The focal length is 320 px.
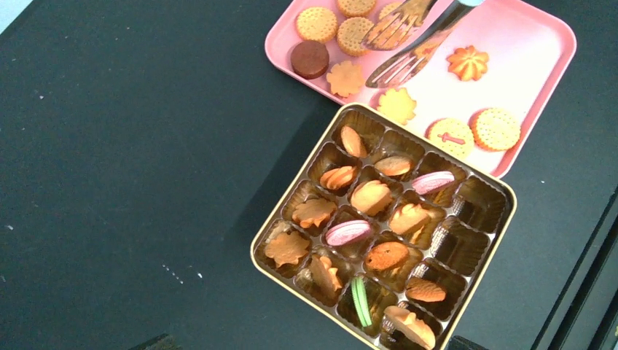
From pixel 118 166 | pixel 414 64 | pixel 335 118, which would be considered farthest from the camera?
pixel 118 166

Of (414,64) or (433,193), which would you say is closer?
(414,64)

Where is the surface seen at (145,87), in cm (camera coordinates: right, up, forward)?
(-20.0, 10.8, 37.9)

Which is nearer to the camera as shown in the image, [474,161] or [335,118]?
[335,118]

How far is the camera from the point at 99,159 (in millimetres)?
364

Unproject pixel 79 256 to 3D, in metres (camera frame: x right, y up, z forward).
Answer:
(-0.254, -0.086, 0.343)

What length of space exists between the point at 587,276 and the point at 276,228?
12.24 inches

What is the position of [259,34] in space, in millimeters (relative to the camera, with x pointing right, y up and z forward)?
(-64, 174, 385)

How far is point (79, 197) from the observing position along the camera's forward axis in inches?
14.00

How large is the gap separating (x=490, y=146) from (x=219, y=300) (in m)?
0.324

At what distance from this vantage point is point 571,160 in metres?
0.336

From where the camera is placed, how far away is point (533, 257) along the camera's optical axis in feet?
1.042

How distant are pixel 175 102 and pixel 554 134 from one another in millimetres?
429

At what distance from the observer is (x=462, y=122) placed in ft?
1.119

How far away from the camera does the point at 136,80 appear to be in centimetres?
38.2

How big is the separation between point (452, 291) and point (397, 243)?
0.204ft

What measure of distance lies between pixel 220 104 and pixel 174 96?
2.27 inches

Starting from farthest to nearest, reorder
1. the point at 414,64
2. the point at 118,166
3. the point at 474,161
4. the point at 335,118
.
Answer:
1. the point at 118,166
2. the point at 474,161
3. the point at 335,118
4. the point at 414,64

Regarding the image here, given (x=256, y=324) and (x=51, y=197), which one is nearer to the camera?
(x=256, y=324)

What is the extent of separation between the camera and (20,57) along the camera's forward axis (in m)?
0.398

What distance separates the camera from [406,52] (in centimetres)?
25.2

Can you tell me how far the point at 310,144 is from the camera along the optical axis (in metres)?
0.354

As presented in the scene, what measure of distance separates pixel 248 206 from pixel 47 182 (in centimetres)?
23.8
